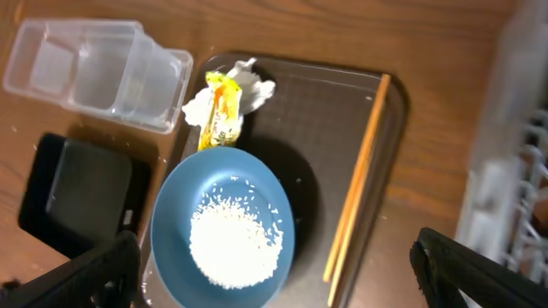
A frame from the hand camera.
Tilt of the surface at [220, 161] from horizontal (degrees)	58
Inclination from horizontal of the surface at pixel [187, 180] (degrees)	62
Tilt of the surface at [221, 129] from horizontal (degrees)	17
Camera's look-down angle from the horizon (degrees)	65
